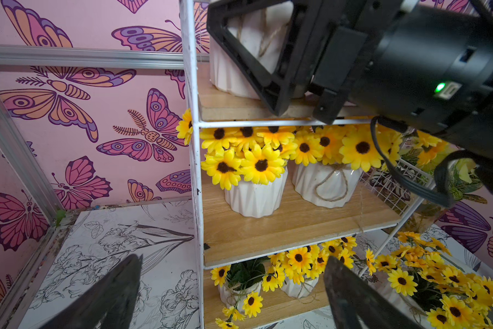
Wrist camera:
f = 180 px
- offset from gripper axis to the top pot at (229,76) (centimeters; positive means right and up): (-0.3, 7.8)
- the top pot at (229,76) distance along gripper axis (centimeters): 9.4
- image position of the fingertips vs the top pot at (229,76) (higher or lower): lower
